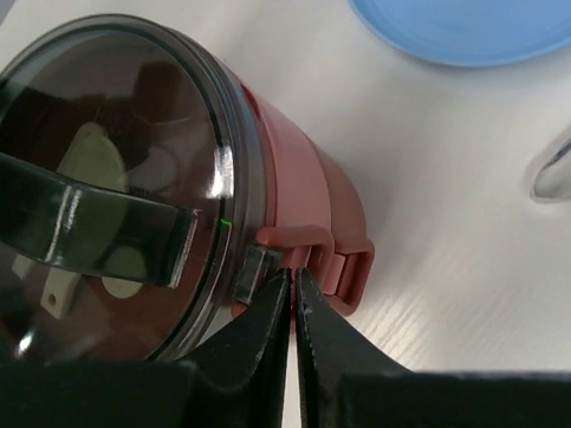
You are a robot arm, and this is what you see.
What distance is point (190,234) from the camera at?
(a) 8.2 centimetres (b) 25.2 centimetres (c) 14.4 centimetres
(c) 14.4 centimetres
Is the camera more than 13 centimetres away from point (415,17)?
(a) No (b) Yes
(b) Yes
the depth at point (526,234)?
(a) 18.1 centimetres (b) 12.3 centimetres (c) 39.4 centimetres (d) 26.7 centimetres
(d) 26.7 centimetres
